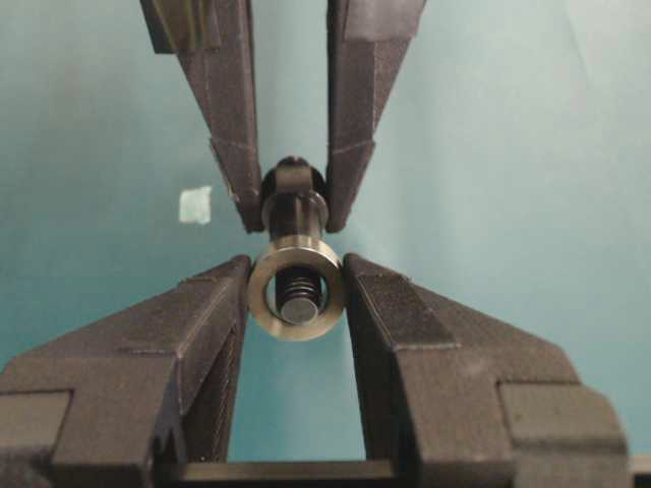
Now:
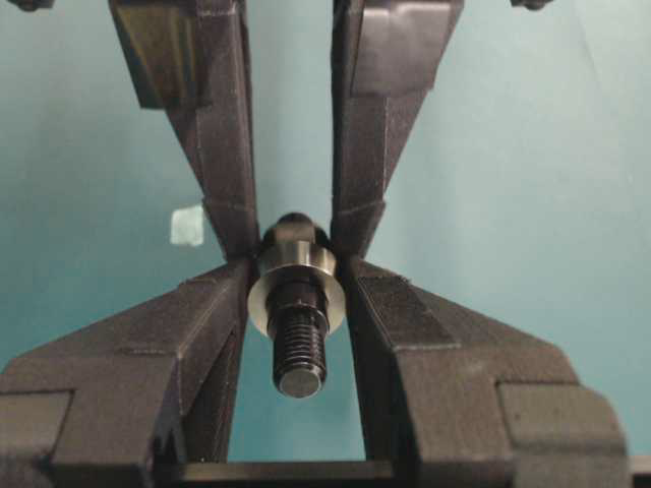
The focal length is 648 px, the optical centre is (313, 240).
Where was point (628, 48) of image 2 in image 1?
[615, 31]
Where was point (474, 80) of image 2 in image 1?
[466, 60]
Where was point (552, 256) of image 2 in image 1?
[541, 226]
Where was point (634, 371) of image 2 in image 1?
[618, 333]
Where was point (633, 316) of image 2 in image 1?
[617, 282]
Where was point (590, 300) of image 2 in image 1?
[576, 267]
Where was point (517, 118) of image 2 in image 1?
[507, 96]
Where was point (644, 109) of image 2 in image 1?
[630, 88]
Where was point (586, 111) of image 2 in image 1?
[574, 90]
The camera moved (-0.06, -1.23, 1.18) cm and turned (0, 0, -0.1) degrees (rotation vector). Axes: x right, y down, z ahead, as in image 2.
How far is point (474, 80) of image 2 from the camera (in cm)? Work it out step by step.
In image 1: (466, 60)
Lens distortion: small
Without the rotation = (466, 60) rotated by (0, 0, 0.1) degrees = (466, 60)
Parallax in y = 60 - 80 = -20 px
Pixels from centre = 60 - 240 = -180 px
Depth = (focal length · move down - pixels from centre · move ahead) / parallax = (648 · (-1.23) - (-180) · 1.18) / (-20) = (-797.04 - (-212.4)) / (-20) = -584.64 / (-20) = 29.2 cm
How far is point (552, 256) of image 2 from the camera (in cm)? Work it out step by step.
In image 1: (541, 226)
Lens distortion: small
Without the rotation = (541, 226) rotated by (0, 0, 0.1) degrees = (541, 226)
Parallax in y = 226 - 256 = -30 px
Pixels from centre = 226 - 240 = -14 px
Depth = (focal length · move down - pixels from centre · move ahead) / parallax = (648 · (-1.23) - (-14) · 1.18) / (-30) = (-797.04 - (-16.52)) / (-30) = -780.52 / (-30) = 26.0 cm
